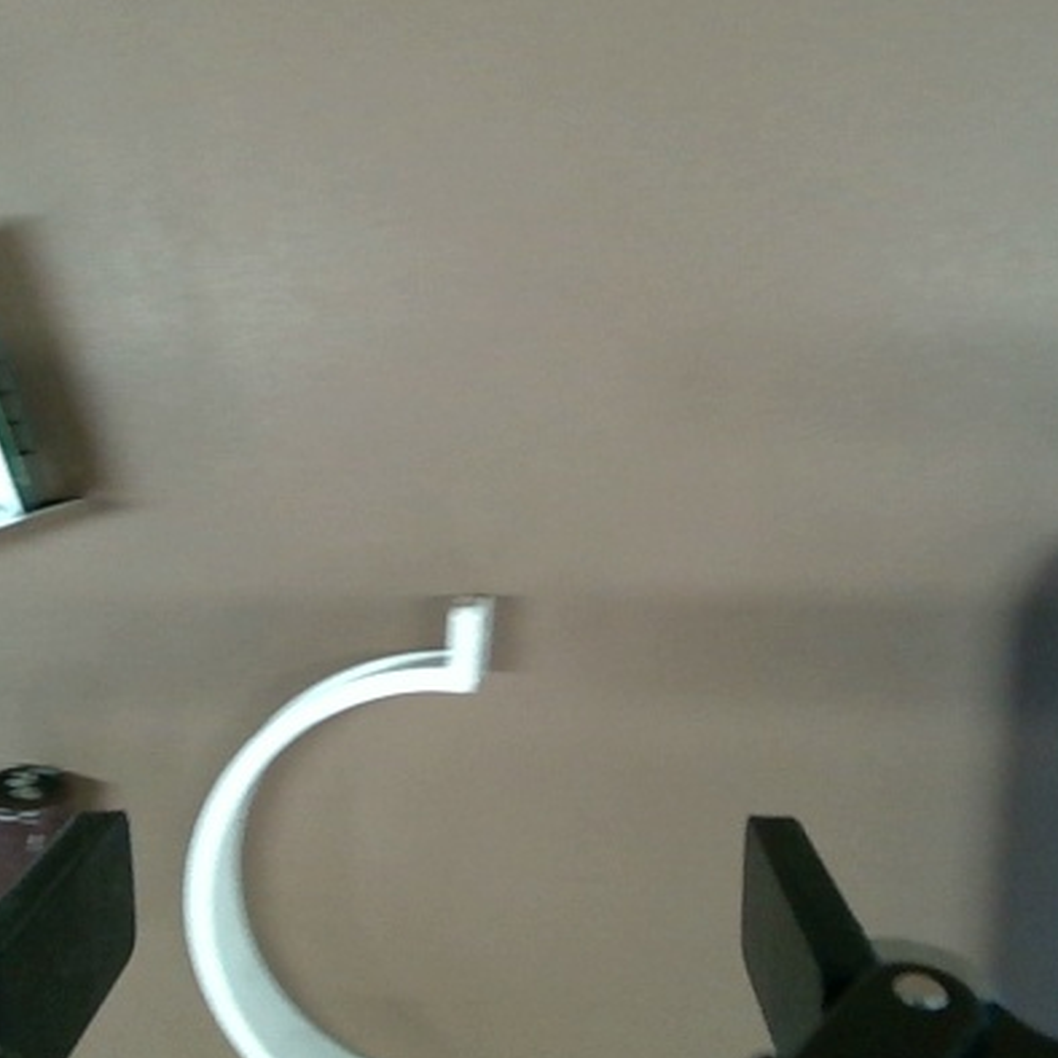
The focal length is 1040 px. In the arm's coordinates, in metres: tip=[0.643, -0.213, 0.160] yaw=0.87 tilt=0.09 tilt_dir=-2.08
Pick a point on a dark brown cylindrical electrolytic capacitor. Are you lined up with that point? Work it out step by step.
Dark brown cylindrical electrolytic capacitor: at (30, 801)
Where the gripper would land: (518, 620)
Gap right in the image ~ -0.157 m
Gap up in the image ~ -0.057 m
Image right, in the arm's axes = (cos(yaw), sin(yaw)) = (cos(0.87), sin(0.87)) = (0.645, 0.764)
Image up, in the arm's axes = (-sin(yaw), cos(yaw)) = (-0.764, 0.645)
Move = gap right * image right + gap up * image up = -0.157 * (0.645, 0.764) + (-0.057) * (-0.764, 0.645) = (-0.058, -0.157) m
Goal = tip + move = (0.643, -0.213) + (-0.058, -0.157) = (0.585, -0.370) m
Length of the move = sqrt((-0.058)**2 + (-0.157)**2) = 0.167 m
Lined up (within 0.02 m)? 0.167 >= 0.02, so no
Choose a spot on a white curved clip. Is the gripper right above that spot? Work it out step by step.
White curved clip: at (288, 1051)
Where the gripper would land: (518, 620)
Gap right in the image ~ -0.077 m
Gap up in the image ~ -0.142 m
Image right, in the arm's axes = (cos(yaw), sin(yaw)) = (cos(0.87), sin(0.87)) = (0.645, 0.764)
Image up, in the arm's axes = (-sin(yaw), cos(yaw)) = (-0.764, 0.645)
Move = gap right * image right + gap up * image up = -0.077 * (0.645, 0.764) + (-0.142) * (-0.764, 0.645) = (0.059, -0.150) m
Goal = tip + move = (0.643, -0.213) + (0.059, -0.150) = (0.702, -0.363) m
Length of the move = sqrt(0.059**2 + (-0.150)**2) = 0.161 m
Lined up (within 0.02 m)? 0.161 >= 0.02, so no
